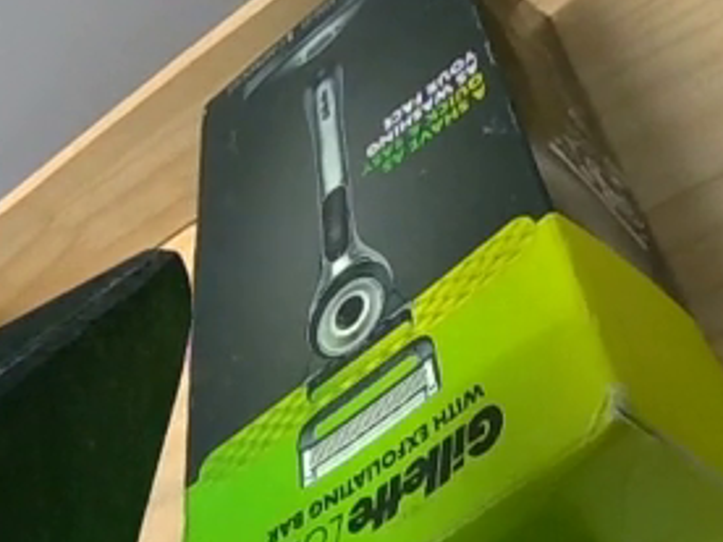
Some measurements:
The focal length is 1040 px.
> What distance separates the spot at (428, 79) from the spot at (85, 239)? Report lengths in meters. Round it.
0.22 m.
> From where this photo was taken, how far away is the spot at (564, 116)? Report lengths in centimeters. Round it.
24 cm.
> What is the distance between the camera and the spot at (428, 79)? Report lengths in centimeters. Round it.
23 cm.
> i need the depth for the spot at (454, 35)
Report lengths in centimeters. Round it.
24 cm.
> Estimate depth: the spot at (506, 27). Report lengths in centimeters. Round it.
25 cm.
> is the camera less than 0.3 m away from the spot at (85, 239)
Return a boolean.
False
